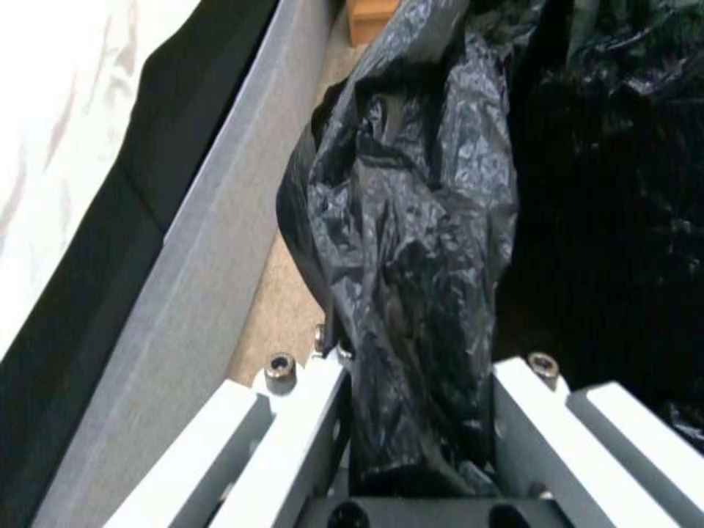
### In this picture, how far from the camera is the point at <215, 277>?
About 20.2 inches

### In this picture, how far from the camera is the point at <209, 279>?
About 19.6 inches

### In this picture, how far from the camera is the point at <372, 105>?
About 4.3 inches

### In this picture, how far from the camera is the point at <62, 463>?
About 13.2 inches

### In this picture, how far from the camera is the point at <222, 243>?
About 20.5 inches

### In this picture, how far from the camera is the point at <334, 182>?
About 4.4 inches

